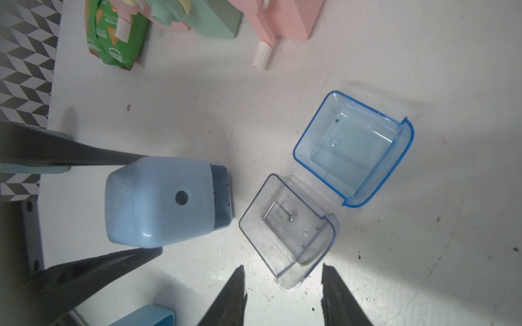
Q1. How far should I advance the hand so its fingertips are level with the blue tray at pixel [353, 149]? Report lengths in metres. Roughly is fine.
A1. Around 0.06 m

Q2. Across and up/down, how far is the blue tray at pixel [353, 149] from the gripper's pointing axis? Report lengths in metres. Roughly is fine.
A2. Right by 0.06 m, up by 0.04 m

